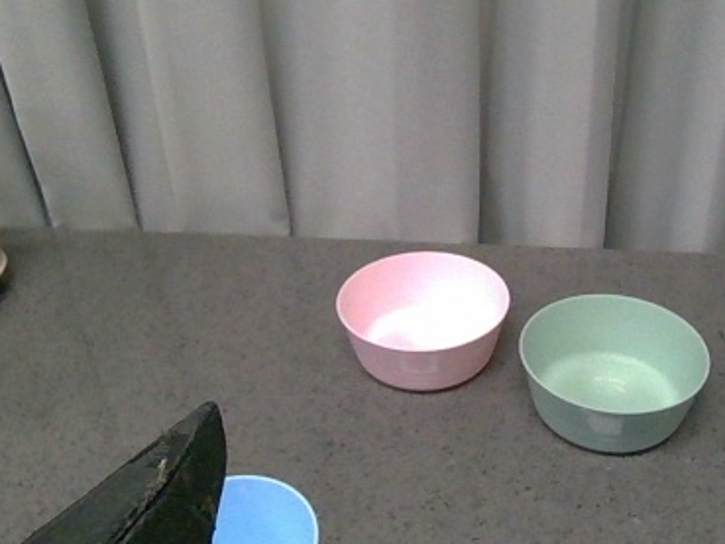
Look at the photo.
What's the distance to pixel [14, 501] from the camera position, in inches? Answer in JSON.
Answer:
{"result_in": 19}
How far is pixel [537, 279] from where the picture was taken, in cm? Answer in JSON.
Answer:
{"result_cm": 64}
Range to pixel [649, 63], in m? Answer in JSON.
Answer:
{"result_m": 0.62}
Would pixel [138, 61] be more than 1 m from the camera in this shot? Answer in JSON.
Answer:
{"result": false}
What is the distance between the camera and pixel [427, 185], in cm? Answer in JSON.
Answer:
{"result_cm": 67}
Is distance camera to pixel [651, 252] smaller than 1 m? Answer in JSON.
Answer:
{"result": true}
